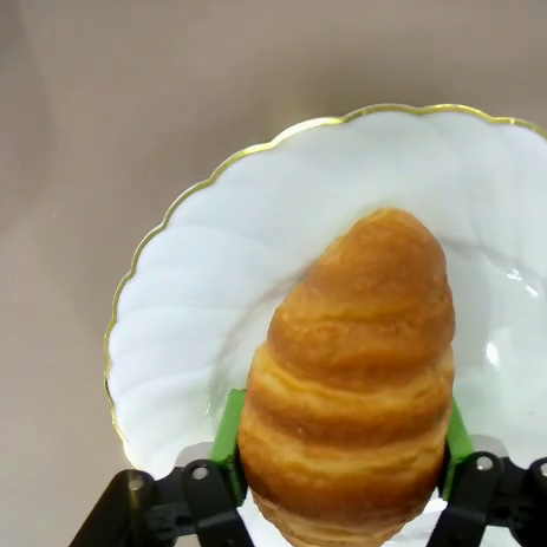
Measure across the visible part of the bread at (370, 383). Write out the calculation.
Actual span ≈ 5.5 cm
Edges: (253, 361), (451, 399)
Apparent span = √((451 − 253)² + (399 − 361)²) = 202 px
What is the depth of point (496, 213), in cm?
11.0
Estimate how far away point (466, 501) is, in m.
0.09
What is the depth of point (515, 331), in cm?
12.6
